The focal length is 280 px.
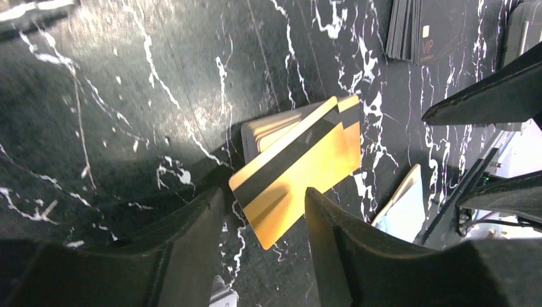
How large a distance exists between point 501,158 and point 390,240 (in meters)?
0.723

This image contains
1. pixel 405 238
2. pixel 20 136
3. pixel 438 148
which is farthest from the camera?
pixel 438 148

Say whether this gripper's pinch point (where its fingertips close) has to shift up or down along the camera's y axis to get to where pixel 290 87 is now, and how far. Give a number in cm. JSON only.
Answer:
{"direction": "up", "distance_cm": 5.9}

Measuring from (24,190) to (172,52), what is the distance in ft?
0.253

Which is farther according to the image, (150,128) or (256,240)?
(256,240)

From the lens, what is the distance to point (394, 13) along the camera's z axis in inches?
8.53

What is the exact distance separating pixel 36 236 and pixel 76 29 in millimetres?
79

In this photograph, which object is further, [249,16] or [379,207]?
[379,207]

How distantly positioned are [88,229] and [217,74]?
0.294 feet

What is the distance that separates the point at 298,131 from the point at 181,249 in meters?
0.097

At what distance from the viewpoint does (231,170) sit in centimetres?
15.4

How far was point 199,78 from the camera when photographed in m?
0.131

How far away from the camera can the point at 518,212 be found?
14.1cm

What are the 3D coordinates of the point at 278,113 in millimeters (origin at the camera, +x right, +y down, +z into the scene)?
(8, -26, 167)

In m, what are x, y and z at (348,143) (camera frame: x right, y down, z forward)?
(0.055, -0.008, 0.186)

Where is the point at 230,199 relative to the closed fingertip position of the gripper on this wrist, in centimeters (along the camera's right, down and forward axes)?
(-1.8, 0.7, 0.9)

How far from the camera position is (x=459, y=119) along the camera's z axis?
0.570ft

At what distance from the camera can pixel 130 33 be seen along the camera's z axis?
10.9cm

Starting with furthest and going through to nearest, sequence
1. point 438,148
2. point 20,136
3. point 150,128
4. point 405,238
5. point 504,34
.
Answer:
point 504,34
point 438,148
point 405,238
point 150,128
point 20,136

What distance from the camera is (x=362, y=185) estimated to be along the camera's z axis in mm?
250

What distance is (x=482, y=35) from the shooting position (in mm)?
364

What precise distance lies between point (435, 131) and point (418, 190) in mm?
79

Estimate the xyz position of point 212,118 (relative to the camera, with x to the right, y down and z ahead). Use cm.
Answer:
(-2.7, -1.9, 14.0)

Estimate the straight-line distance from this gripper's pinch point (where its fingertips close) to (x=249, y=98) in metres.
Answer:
0.050

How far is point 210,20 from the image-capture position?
0.128m

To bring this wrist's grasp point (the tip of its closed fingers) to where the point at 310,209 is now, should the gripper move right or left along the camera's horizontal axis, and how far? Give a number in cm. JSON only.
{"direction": "right", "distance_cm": 2.1}

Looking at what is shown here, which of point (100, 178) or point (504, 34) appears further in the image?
point (504, 34)
